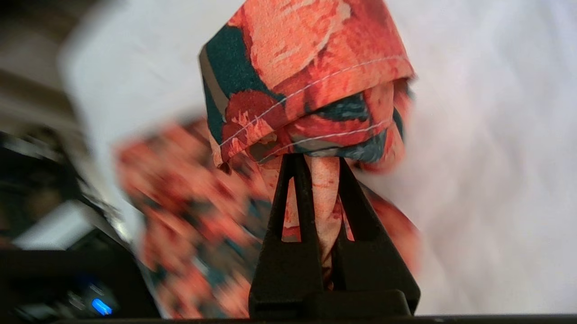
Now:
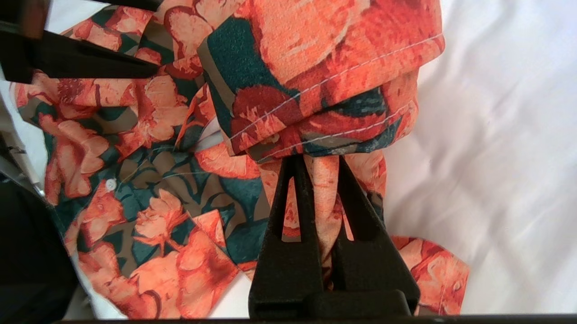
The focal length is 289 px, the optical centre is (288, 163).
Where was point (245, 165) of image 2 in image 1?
hidden
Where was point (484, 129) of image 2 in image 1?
[488, 254]
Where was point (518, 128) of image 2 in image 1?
[514, 257]
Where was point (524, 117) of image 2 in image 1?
[520, 249]
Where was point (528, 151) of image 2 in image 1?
[520, 277]
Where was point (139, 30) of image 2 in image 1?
hidden
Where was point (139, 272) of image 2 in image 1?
hidden
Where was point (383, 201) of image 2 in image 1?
hidden
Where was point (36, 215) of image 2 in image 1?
[126, 263]
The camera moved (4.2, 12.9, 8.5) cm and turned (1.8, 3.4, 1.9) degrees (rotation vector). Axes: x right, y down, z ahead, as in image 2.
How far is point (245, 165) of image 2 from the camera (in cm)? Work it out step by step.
Match in image 1: hidden, so can't triangulate
Estimated depth ≈ 27.5 cm
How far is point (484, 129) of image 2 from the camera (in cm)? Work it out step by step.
Match in image 1: (488, 254)
Lens distortion: small
With the camera's turn undone = (488, 254) rotated by (-1.8, -3.4, -1.9) degrees = (468, 254)
Disparity in y = 254 - 129 = 125 px
Pixels from centre = 254 - 163 = 91 px
Depth = (focal length * move down - pixels from centre * move ahead) / disparity = (289 * 12.9 - 91 * 8.5) / 125 = (3728.1 - 773.5) / 125 = 2954.6 / 125 = 23.6 cm
